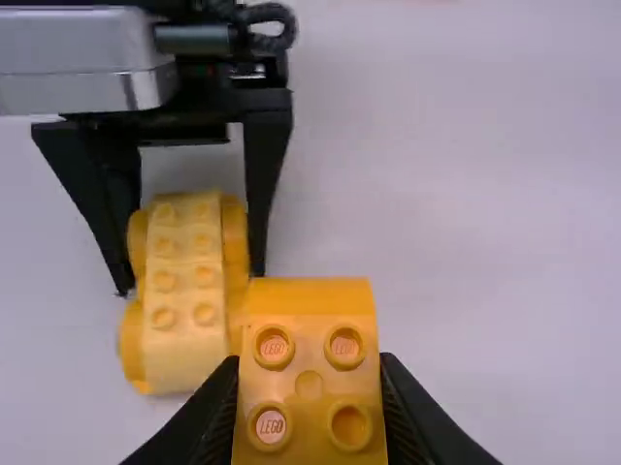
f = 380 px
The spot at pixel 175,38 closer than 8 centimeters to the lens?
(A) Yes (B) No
(B)
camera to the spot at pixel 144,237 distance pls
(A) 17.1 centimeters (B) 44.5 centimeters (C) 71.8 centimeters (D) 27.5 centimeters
(A)
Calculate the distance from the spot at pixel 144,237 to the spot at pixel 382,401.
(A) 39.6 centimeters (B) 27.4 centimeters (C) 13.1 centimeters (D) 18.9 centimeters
(C)
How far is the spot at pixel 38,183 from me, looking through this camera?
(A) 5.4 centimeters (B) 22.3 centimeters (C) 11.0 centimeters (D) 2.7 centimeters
(B)
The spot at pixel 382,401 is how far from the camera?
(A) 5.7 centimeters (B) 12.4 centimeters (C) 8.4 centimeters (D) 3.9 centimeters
(C)
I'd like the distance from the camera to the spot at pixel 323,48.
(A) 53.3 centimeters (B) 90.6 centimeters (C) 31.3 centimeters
(C)
